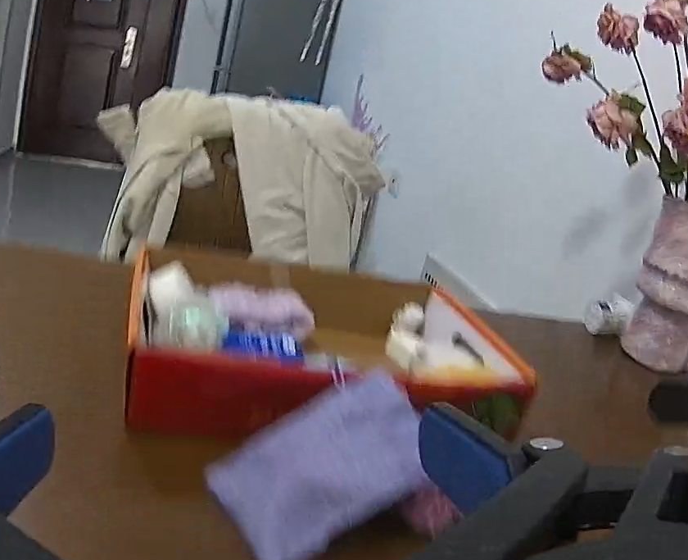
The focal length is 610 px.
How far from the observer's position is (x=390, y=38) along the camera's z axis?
2273mm

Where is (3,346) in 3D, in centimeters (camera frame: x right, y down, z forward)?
(-28.4, 5.8, 45.7)

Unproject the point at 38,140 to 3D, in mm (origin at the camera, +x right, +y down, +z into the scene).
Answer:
(-2358, -1094, 4261)

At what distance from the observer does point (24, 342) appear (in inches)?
18.65

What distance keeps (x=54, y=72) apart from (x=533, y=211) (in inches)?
161.90

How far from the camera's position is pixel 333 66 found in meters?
2.970

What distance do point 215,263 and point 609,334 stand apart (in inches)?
25.20

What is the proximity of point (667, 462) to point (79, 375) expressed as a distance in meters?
0.451

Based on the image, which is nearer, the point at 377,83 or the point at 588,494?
the point at 588,494

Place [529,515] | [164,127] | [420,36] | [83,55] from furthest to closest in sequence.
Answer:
[83,55]
[420,36]
[164,127]
[529,515]

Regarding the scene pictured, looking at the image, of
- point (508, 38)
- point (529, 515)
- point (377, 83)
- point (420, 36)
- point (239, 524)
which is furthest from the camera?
point (377, 83)

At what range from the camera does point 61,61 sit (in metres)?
4.136

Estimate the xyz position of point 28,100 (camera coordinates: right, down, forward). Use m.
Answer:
(-2.407, -1.401, 4.141)

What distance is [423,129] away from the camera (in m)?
1.924

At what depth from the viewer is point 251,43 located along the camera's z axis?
2.948 m

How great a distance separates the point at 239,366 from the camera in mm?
404

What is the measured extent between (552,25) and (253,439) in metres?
1.221

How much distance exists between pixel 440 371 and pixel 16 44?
4434 millimetres

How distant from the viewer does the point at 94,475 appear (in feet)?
1.152

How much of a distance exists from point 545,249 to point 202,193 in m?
0.731

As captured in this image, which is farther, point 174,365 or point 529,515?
point 174,365

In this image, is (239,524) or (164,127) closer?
(239,524)

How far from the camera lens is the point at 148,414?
1.317ft
